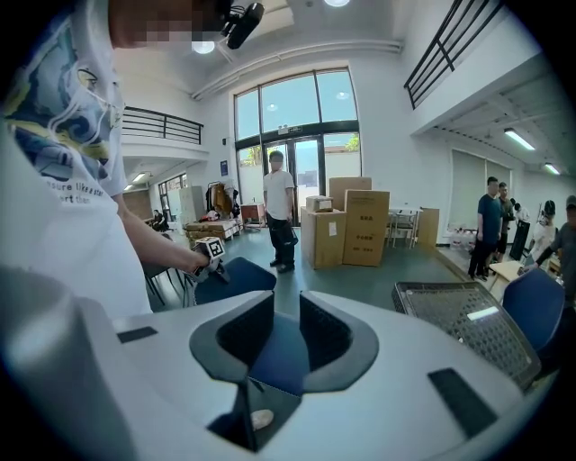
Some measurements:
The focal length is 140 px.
Query: what depth is point (291, 284) at
Answer in m. Digits only.
Result: 1.64
Query: So how far away from us is the chair near (236, 275) in this picture? Answer in m. Digits only.
Result: 0.59
Query: How far off is point (184, 284) from whoever took this picture? Answer in m. Digits only.
Result: 1.55
Query: From the camera's point of view, is point (193, 242) more than 7 m away? Reply YES or NO.
Result: NO
Query: Who's farther from the camera here, point (206, 114) or point (366, 282)?
Result: point (206, 114)
Query: how far past point (294, 288) is point (340, 170), depth-wise
Answer in m. Digits only.
Result: 1.62
Query: how far between point (340, 170) and the chair near (236, 275)
Answer in m. Digits only.
Result: 3.50
Query: How far off is point (294, 288) from point (291, 284)? Answer in m. Digits only.
Result: 0.10
